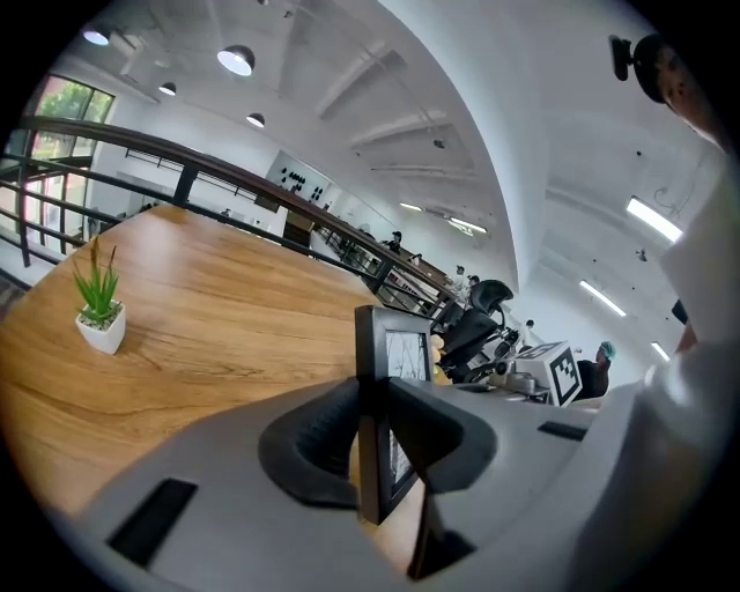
Query: Of the surface at x=508, y=220 and the surface at x=245, y=217, which sits deeper in the scene?
Result: The surface at x=245, y=217.
Query: Of the surface at x=364, y=241 and the surface at x=411, y=384, which sits deeper in the scene?
Result: The surface at x=364, y=241.
Query: Of the surface at x=476, y=177 and the surface at x=511, y=316, which sits deeper in the scene?
Result: The surface at x=511, y=316.
Query: Tell me the distance between the surface at x=508, y=220 and the surface at x=412, y=392.
Result: Approximately 2.49 meters.
Query: Say the depth of the surface at x=412, y=392.
Result: Approximately 0.08 meters.
